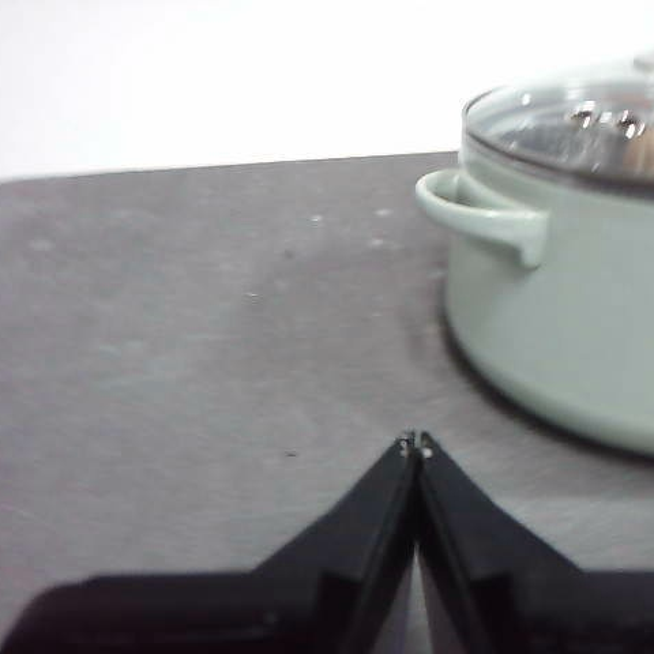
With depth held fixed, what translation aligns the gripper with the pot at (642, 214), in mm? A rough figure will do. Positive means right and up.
(+85, +30)
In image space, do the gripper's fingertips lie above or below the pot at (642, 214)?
below
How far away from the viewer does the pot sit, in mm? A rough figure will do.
232
